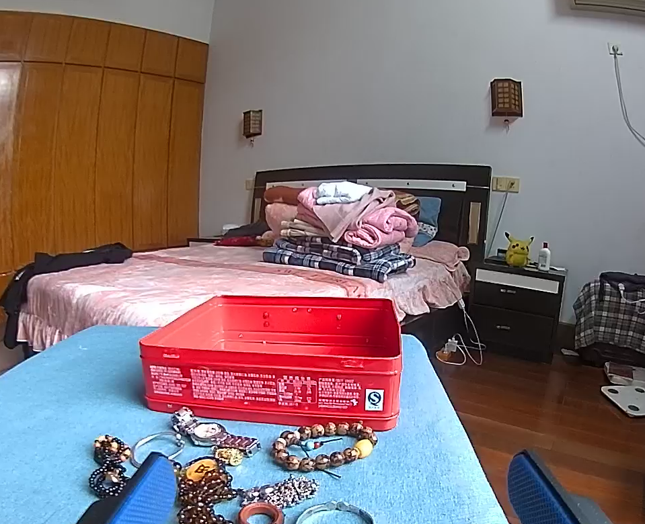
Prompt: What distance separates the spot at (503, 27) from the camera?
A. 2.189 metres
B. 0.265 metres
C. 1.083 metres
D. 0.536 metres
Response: A.

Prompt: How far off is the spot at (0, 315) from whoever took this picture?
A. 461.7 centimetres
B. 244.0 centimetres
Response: B.

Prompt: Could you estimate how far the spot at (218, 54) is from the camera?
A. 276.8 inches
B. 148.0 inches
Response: B.

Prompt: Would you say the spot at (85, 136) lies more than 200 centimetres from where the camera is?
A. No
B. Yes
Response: B.

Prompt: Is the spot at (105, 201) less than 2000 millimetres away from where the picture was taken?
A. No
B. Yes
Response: A.

